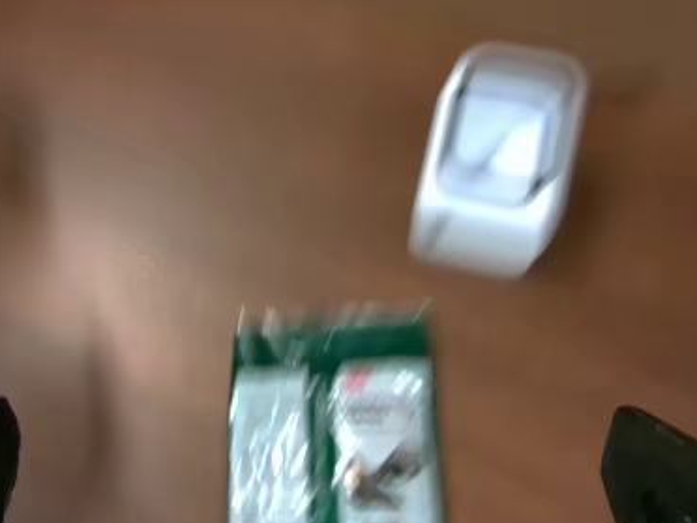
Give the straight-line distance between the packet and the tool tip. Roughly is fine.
That's about 32 centimeters.

